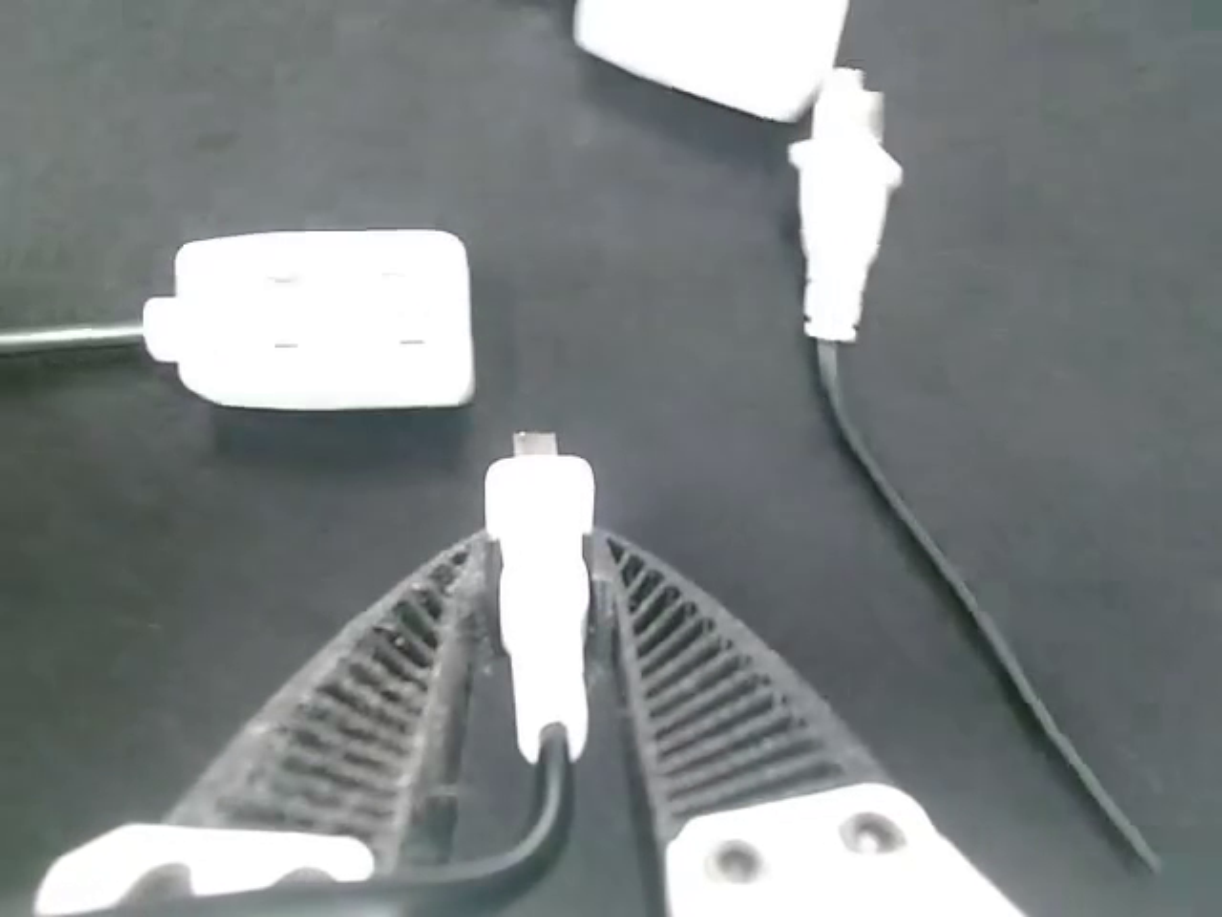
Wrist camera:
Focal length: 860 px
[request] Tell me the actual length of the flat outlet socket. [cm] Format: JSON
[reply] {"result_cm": 5.9}
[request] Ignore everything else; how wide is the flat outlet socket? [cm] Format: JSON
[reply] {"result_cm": 3.2}
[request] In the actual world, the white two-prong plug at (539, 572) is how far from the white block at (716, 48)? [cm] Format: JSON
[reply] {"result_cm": 11.7}
